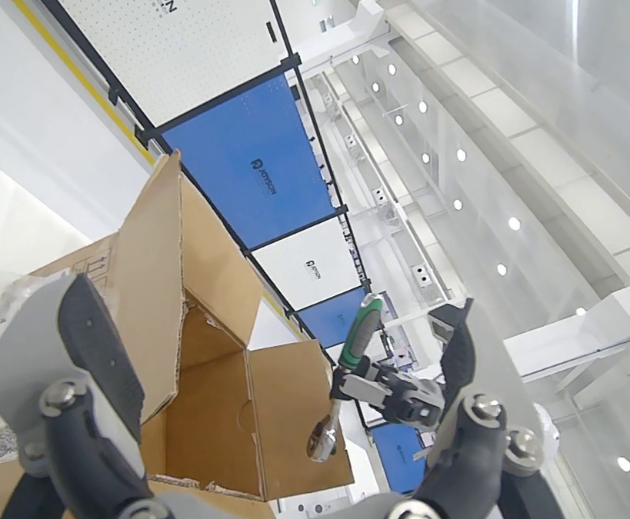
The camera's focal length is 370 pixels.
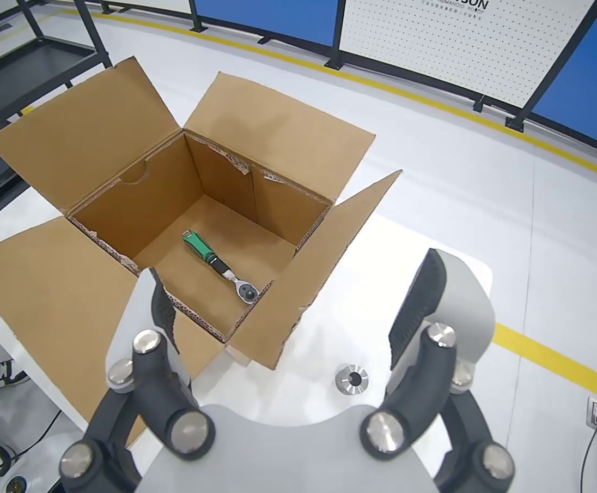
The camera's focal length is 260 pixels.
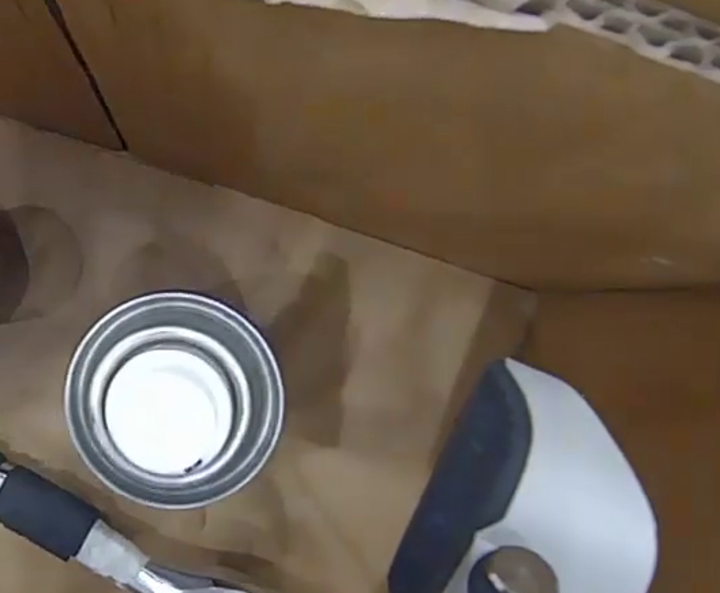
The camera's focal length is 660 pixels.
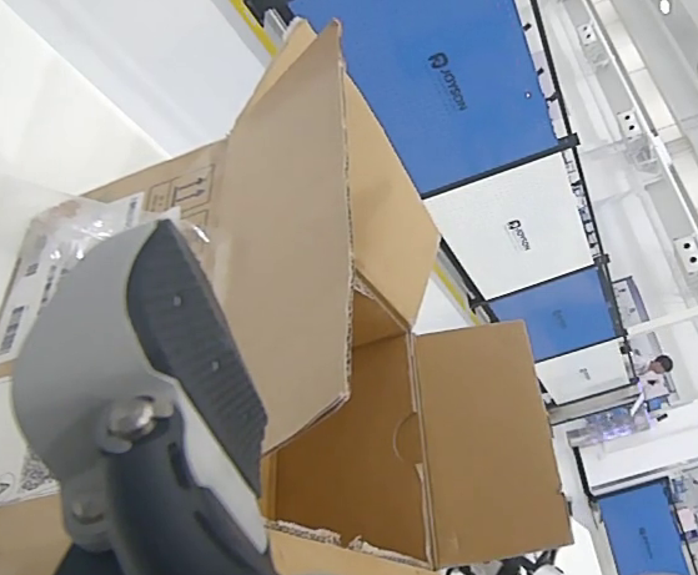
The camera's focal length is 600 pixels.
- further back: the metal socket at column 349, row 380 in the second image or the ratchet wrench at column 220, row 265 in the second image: ratchet wrench
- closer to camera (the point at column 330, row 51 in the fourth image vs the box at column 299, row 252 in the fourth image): box at column 299, row 252 in the fourth image
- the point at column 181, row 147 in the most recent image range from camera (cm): 187
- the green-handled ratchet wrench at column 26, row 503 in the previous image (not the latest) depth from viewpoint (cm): 19
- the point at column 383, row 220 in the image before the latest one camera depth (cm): 20
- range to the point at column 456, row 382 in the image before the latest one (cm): 24
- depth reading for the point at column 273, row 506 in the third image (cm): 23
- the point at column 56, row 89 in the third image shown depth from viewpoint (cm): 16
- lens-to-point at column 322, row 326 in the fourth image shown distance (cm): 24
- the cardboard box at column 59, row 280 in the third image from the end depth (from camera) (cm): 28
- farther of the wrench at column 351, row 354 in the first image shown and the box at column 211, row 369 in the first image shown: box
